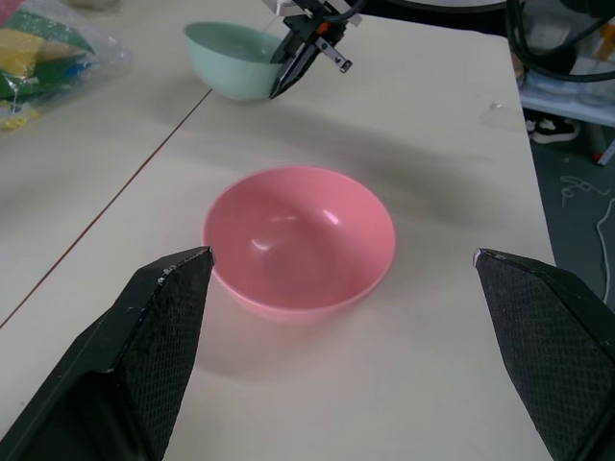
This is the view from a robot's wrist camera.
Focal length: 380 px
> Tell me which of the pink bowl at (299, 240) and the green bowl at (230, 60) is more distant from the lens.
It would be the green bowl.
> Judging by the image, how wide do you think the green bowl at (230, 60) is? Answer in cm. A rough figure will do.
My estimate is 9 cm.
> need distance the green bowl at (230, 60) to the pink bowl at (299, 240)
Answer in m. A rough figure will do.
roughly 0.20 m
